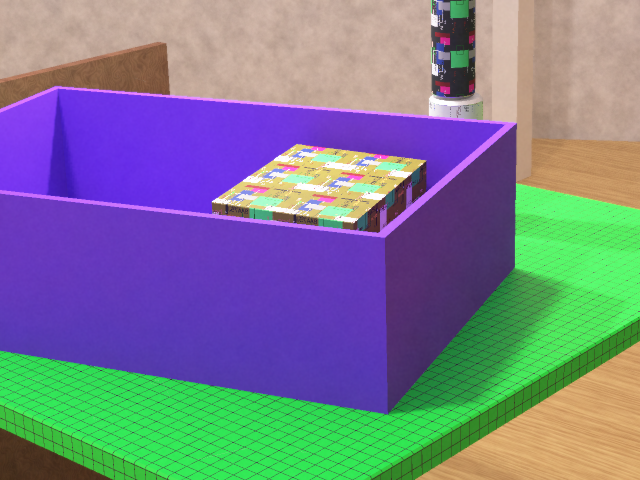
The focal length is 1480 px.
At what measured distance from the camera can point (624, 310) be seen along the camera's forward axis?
1558 millimetres

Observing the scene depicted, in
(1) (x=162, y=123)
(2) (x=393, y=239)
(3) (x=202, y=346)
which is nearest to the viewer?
(2) (x=393, y=239)

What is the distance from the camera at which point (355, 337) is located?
1.330m

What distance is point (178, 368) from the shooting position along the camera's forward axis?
142.2cm

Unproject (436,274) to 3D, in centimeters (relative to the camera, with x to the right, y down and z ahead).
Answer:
(11.2, 3.3, 142.8)

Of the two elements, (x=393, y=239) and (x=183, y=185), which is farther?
(x=183, y=185)

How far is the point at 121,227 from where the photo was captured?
54.95 inches

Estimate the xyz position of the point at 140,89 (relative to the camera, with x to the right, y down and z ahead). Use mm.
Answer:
(-288, -242, 2375)

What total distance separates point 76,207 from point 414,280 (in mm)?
329

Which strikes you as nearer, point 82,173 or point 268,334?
point 268,334

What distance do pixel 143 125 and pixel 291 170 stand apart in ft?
0.894

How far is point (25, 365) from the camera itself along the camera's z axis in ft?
4.827

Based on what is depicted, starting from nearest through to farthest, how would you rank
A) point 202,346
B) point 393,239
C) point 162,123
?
point 393,239 → point 202,346 → point 162,123

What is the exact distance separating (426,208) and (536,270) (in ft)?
1.105

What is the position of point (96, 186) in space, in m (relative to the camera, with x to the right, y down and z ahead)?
(-0.283, -0.068, 1.874)

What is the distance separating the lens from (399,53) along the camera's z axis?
16.666 ft

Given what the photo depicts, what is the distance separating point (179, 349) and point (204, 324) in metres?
0.042

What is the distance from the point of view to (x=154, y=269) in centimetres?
139.6

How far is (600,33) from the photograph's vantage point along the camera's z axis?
4.902 m

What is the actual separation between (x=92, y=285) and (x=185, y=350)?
4.42 inches

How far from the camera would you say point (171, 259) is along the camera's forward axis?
4.542ft

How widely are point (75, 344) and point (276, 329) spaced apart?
0.745ft
